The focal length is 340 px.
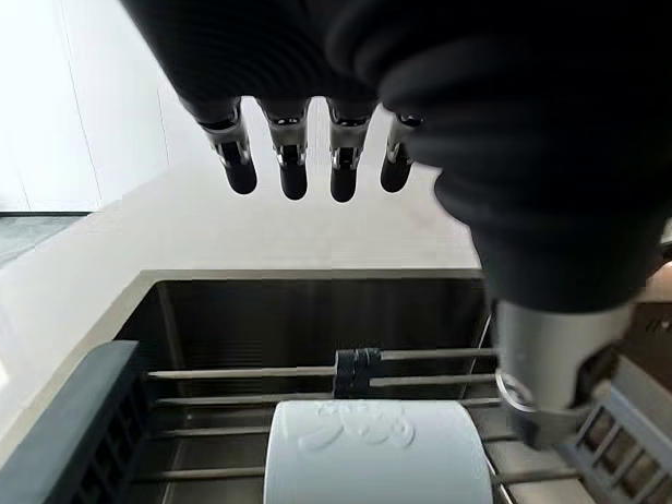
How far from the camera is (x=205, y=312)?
371 millimetres

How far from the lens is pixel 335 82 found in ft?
0.261

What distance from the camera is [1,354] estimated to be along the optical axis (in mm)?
237

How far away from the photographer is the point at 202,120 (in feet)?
0.385

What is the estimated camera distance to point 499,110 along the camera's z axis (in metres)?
0.054

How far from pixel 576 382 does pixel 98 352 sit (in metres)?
0.267

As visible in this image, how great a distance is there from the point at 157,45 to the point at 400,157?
117 mm

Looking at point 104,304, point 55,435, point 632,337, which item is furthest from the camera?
point 632,337

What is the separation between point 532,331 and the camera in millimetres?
76

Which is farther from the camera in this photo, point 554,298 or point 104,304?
point 104,304

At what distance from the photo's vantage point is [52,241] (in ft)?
1.367

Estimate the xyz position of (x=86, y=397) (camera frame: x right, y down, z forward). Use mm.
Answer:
(-145, 85, 193)

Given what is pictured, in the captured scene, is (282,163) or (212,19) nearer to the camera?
(212,19)

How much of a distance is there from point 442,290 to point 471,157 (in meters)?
0.356

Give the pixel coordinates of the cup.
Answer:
(378, 456)

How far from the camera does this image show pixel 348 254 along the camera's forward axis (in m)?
0.451

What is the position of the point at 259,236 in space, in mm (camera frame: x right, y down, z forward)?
(-111, -22, 485)

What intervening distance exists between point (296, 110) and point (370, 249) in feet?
1.159
